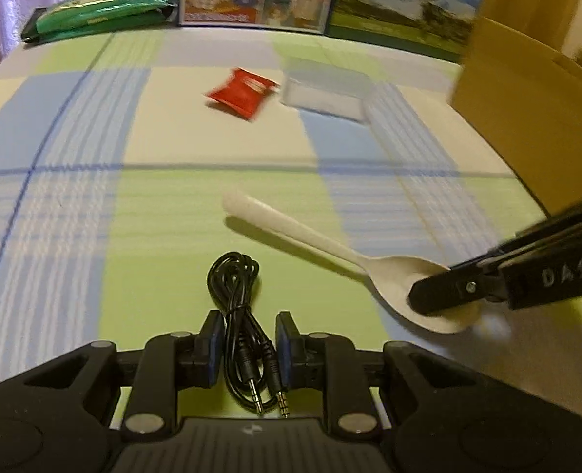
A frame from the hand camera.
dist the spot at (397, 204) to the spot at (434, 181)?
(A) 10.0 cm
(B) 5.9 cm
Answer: B
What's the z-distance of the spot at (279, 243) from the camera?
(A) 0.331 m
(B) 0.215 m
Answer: B
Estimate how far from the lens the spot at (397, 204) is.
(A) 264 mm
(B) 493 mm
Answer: A
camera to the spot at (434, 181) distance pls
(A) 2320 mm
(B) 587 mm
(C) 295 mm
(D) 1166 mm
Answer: C
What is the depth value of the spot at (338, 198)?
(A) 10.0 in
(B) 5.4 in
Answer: A
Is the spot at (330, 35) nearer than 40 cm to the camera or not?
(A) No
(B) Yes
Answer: A
